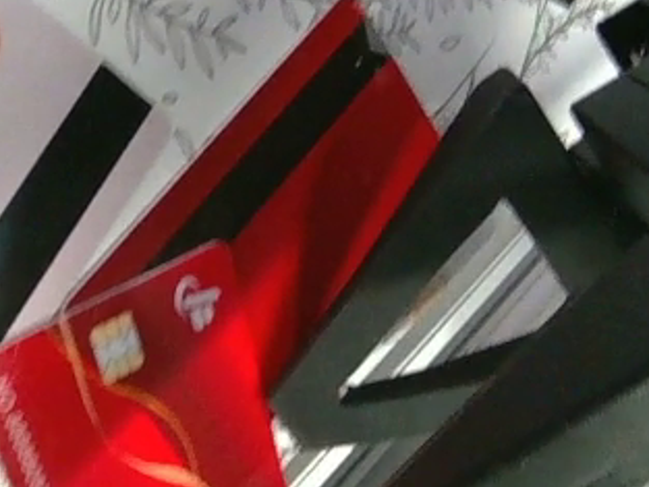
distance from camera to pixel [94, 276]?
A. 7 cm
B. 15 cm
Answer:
B. 15 cm
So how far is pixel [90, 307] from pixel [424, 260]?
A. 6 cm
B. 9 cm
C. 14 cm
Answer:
A. 6 cm
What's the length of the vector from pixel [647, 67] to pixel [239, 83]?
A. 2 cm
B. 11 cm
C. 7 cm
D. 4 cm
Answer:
C. 7 cm
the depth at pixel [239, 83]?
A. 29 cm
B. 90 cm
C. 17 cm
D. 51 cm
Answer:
C. 17 cm
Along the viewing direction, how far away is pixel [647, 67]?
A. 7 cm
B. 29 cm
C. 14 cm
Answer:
C. 14 cm
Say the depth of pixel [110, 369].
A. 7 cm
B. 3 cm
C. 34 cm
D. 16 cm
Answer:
D. 16 cm
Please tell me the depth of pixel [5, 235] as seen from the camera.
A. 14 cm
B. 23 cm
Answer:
A. 14 cm
